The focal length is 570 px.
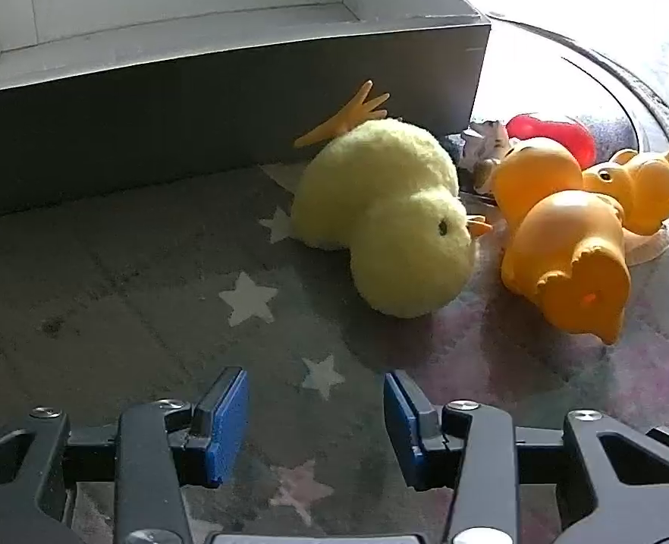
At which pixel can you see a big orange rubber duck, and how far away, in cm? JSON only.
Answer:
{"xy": [570, 254], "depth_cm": 18.9}

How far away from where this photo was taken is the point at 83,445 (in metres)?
0.092

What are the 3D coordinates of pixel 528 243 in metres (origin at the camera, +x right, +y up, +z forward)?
(0.074, 0.010, 0.206)

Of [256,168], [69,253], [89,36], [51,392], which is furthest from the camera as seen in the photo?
[89,36]

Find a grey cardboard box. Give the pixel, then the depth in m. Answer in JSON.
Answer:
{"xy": [192, 120], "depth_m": 0.236}

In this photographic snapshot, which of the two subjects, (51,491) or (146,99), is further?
(146,99)

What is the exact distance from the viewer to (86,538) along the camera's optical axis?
0.489 ft

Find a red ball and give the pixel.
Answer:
[553, 132]

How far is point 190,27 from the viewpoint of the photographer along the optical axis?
36.6 cm

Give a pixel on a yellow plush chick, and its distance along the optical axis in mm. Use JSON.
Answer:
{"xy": [390, 217], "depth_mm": 195}

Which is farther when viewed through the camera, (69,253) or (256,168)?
(256,168)

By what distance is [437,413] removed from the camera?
115 millimetres

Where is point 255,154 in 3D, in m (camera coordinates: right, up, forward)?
(-0.038, 0.057, 0.267)

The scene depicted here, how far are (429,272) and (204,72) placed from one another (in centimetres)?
12.2

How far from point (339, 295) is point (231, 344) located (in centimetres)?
4.8

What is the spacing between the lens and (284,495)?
6.70 inches

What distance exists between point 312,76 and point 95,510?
19.6 cm

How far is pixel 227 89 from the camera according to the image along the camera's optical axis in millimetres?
230

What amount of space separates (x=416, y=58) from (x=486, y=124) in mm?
51

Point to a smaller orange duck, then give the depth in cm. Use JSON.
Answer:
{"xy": [641, 185], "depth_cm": 25.0}

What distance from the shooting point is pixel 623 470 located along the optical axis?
8.3 centimetres

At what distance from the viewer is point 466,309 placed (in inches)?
8.89
